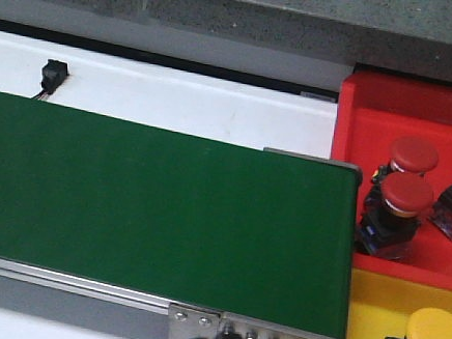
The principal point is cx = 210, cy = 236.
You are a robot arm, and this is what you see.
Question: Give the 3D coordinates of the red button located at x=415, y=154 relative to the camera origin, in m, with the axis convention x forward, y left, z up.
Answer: (0.397, -0.158, 0.063)

